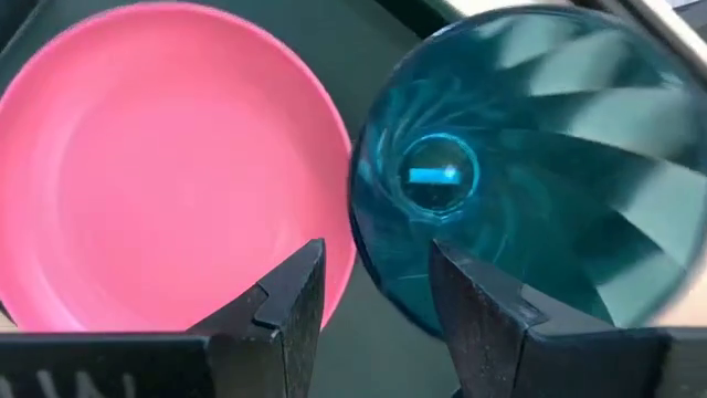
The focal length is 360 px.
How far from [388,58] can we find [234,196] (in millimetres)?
142

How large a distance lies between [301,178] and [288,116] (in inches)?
1.61

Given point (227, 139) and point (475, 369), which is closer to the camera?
point (475, 369)

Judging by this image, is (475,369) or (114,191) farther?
(114,191)

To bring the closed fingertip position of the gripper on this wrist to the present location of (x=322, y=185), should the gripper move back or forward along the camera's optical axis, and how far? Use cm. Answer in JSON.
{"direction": "forward", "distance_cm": 12.8}

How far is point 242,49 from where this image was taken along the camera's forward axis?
0.224 metres

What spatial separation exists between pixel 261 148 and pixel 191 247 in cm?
8.3

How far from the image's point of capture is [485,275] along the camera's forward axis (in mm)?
81

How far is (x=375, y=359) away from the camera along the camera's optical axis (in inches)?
10.07

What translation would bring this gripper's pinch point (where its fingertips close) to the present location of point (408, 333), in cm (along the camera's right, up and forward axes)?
(2.9, -7.7, 14.5)

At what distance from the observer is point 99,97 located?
248 mm

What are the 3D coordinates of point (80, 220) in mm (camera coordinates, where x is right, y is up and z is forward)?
(-190, -16, 250)

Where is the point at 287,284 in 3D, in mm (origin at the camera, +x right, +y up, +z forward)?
(-13, -18, 74)

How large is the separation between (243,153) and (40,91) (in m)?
0.150

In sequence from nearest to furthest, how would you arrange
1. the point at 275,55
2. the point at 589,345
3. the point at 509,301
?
the point at 589,345 < the point at 509,301 < the point at 275,55

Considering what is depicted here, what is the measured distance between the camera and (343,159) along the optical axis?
22.9cm

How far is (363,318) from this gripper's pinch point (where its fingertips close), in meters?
0.160

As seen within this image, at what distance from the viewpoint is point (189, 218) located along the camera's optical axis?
0.246 meters

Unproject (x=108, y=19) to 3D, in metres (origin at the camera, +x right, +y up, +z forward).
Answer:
(-0.155, 0.113, 0.227)

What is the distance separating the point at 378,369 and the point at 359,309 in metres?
0.046

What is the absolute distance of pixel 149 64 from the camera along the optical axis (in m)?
0.241

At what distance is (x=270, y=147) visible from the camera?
0.787 ft

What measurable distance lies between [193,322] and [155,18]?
0.199 meters

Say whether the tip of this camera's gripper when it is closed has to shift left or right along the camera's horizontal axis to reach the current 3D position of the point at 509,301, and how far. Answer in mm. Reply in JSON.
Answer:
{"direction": "right", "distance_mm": 20}

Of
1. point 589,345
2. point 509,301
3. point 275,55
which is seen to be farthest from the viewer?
point 275,55

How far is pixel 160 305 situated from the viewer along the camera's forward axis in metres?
0.245
